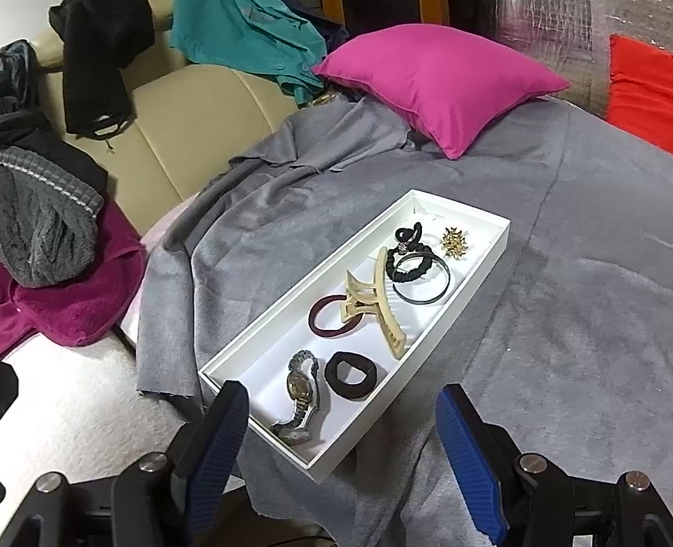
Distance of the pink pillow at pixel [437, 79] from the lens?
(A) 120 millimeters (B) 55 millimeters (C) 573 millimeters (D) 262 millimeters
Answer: (C)
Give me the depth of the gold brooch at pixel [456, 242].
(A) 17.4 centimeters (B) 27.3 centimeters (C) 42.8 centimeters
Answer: (C)
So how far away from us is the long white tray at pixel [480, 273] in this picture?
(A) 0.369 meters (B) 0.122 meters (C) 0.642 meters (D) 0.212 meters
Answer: (A)
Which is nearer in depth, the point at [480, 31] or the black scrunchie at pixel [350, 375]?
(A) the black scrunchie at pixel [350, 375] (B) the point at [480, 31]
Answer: (A)
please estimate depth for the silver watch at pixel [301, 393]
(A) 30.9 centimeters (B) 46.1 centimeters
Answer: (A)
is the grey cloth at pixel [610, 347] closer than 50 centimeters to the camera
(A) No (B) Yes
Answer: (B)
